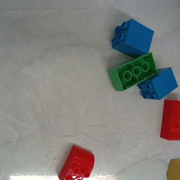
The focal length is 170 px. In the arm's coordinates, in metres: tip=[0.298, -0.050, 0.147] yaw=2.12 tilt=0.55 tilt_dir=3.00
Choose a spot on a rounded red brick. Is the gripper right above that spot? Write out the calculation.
Rounded red brick: at (76, 167)
Going straight down, the gripper lands at: (44, 128)
Offset right in the picture ≈ 0.036 m
Offset up in the picture ≈ -0.047 m
Picture right, in the arm's axes = (cos(yaw), sin(yaw)) = (cos(2.12), sin(2.12)) = (-0.522, 0.853)
Picture up, in the arm's axes = (-sin(yaw), cos(yaw)) = (-0.853, -0.522)
Move = offset right × picture right + offset up × picture up = 0.036 × (-0.522, 0.853) + (-0.047) × (-0.853, -0.522) = (0.021, 0.055) m
New position = tip + move = (0.298, -0.050) + (0.021, 0.055) = (0.319, 0.005) m
Length of the move = √(0.021² + 0.055²) = 0.059 m
Lined up (within 0.02 m)? 0.059 ≥ 0.02, so no
